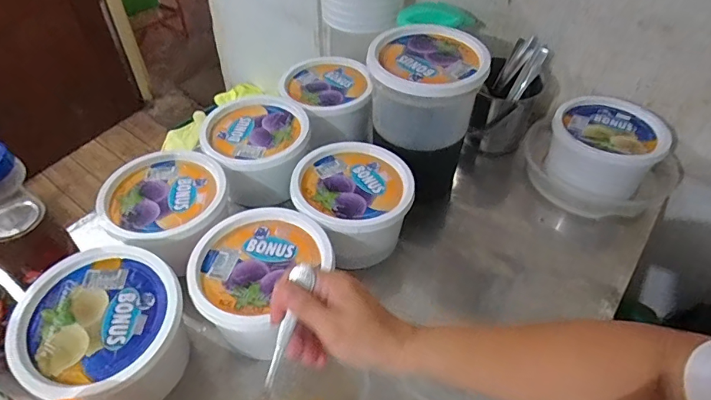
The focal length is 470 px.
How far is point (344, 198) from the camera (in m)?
0.64
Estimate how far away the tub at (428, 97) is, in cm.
71.6
